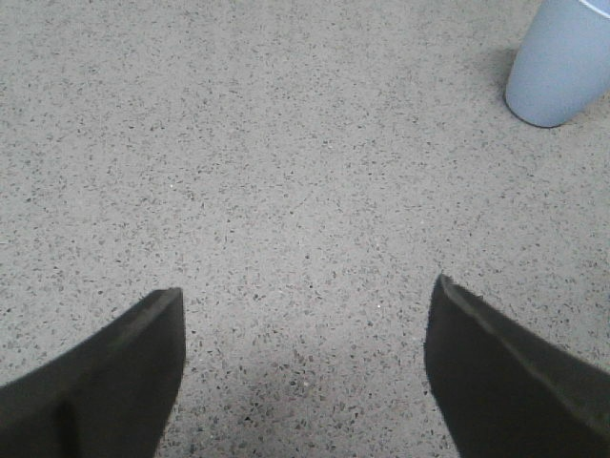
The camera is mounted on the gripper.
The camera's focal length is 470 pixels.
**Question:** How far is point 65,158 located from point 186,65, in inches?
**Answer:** 4.6 inches

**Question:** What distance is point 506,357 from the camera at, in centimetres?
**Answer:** 8.1 centimetres

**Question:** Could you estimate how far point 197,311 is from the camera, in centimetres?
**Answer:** 26.4 centimetres

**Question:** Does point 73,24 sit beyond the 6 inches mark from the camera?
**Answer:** yes

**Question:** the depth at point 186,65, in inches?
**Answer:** 14.4 inches

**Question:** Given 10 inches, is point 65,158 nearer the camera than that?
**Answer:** no

